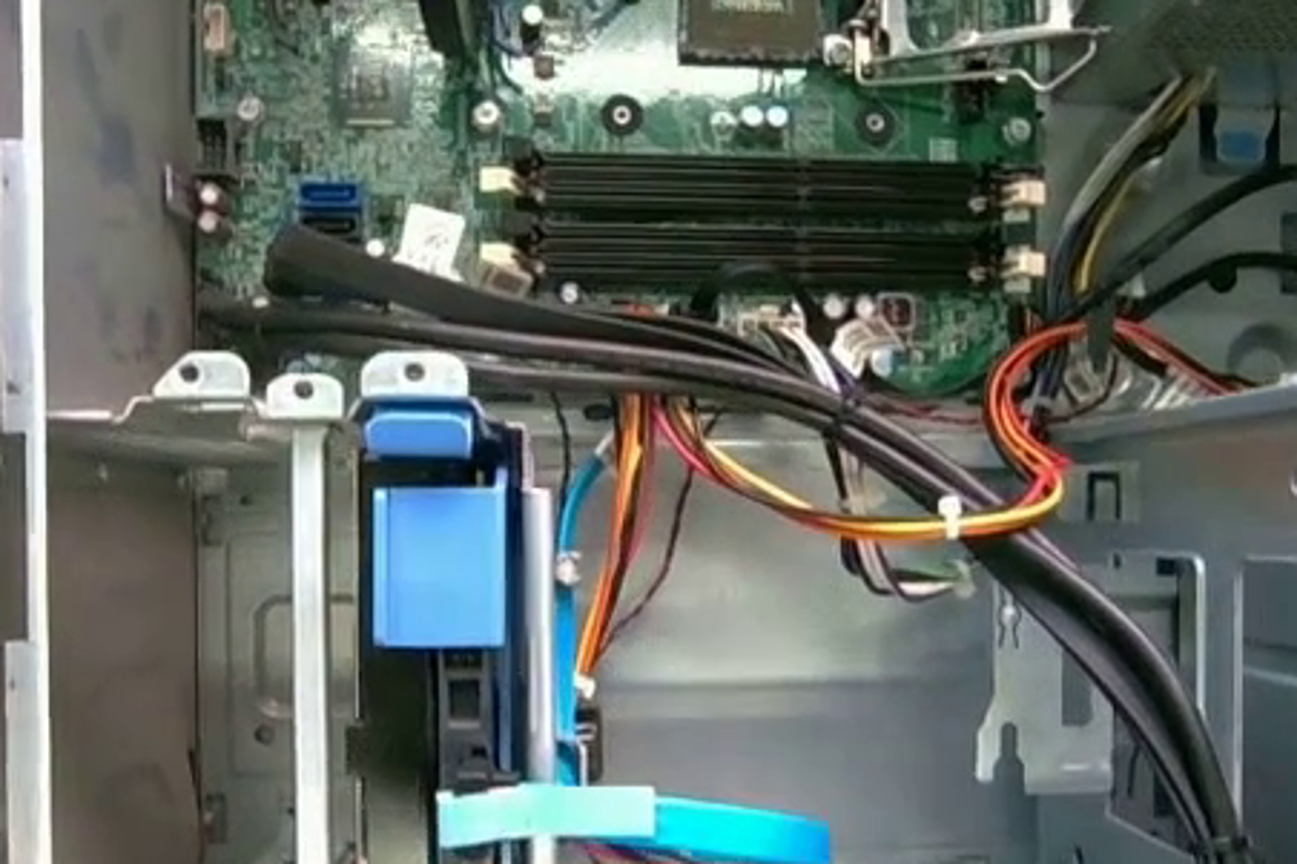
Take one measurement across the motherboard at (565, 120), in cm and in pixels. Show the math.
True size ≈ 24.2 cm
Edges: (199, 120), (1037, 120)
Size in pixels = 1037 − 199 = 838 px
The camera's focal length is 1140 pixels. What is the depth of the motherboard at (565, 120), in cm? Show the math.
Distance from the camera = focal length × true size ÷ size in pixels = 1140 × 24.2 ÷ 838 = 32.9 cm
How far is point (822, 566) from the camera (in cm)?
35.5
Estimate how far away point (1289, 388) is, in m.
0.216
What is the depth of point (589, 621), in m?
0.277
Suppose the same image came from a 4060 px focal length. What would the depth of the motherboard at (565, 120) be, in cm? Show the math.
Distance from the camera = focal length × true size ÷ size in pixels = 4060 × 24.2 ÷ 838 = 117.2 cm
